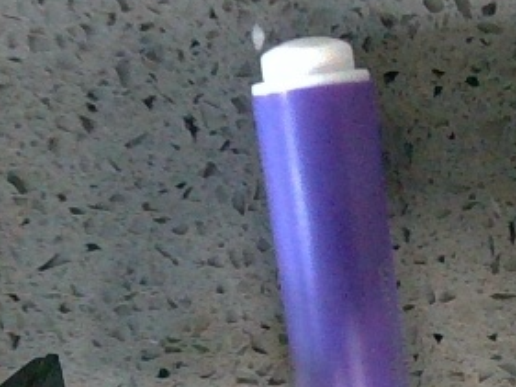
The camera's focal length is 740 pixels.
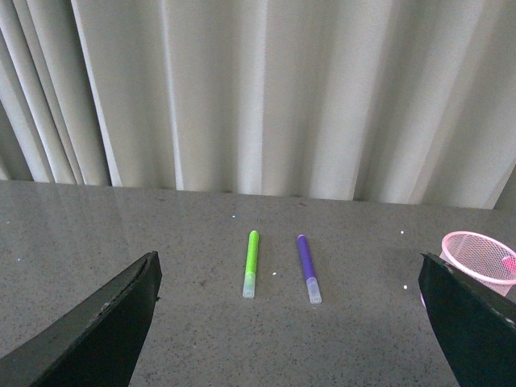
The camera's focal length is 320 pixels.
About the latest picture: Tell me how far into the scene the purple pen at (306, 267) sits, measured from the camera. 19.0 in
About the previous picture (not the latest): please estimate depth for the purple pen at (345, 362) 3.7 in
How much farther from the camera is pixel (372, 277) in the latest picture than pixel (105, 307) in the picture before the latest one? 14.7 in
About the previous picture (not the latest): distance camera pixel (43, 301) 4.4 in
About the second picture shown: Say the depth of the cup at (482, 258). 17.1 in
